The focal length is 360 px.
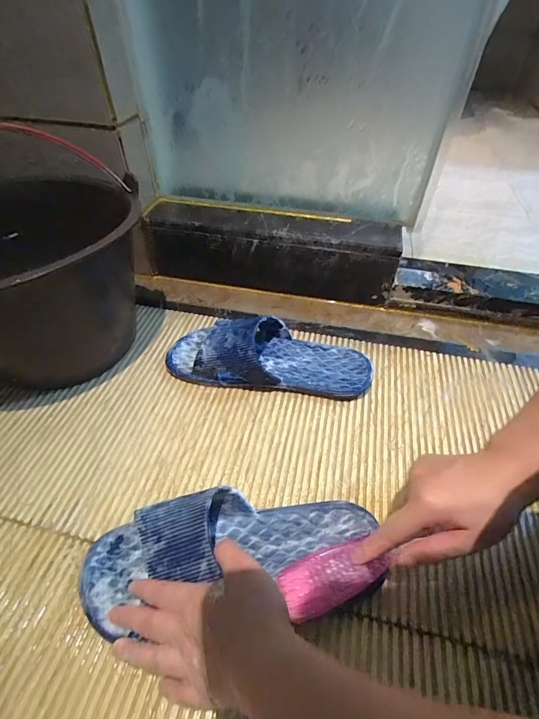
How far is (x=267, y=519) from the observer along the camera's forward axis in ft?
1.172

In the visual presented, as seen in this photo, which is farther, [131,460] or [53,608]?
[131,460]

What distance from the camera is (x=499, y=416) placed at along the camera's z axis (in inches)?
18.15

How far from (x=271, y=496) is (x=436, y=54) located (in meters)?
0.568

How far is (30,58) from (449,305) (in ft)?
2.298

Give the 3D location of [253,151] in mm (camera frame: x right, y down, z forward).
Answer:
(-30, -389, 677)

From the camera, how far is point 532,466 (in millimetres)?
277

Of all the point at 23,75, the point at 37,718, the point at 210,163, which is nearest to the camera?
the point at 37,718

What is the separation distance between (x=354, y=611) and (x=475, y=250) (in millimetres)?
728

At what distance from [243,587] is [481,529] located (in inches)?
7.13

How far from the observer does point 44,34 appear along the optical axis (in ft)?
1.476

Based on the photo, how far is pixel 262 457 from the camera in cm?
42.5

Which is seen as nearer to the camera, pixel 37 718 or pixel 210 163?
pixel 37 718

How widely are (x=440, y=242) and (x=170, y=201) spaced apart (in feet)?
1.843

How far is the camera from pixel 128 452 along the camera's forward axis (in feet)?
1.394

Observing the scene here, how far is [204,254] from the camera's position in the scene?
0.610 metres

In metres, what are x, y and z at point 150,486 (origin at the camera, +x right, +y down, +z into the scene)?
(-0.131, 0.140, 0.398)

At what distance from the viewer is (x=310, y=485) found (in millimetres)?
399

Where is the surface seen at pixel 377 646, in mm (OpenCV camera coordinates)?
(91, 241, 304)

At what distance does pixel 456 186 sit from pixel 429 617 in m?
1.039

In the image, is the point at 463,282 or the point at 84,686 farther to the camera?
the point at 463,282

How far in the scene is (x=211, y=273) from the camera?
2.108ft

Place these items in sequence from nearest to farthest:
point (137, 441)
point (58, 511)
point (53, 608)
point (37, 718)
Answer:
1. point (37, 718)
2. point (53, 608)
3. point (58, 511)
4. point (137, 441)
